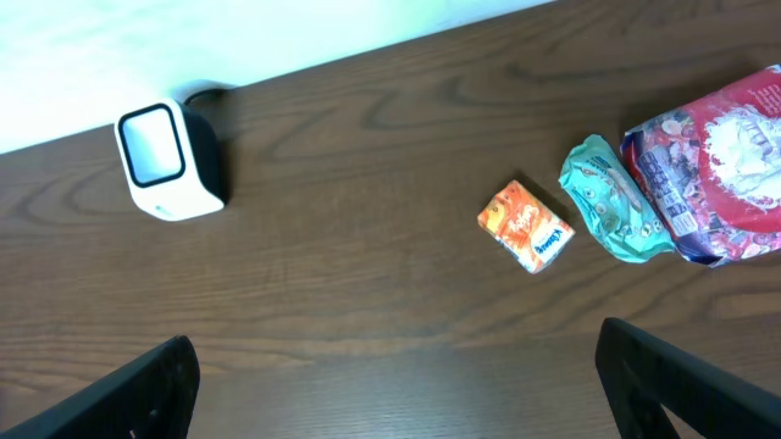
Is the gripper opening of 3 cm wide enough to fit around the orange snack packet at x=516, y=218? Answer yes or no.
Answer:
No
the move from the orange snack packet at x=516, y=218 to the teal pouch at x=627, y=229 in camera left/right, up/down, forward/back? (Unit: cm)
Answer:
right: 8, down: 1 and back: 4
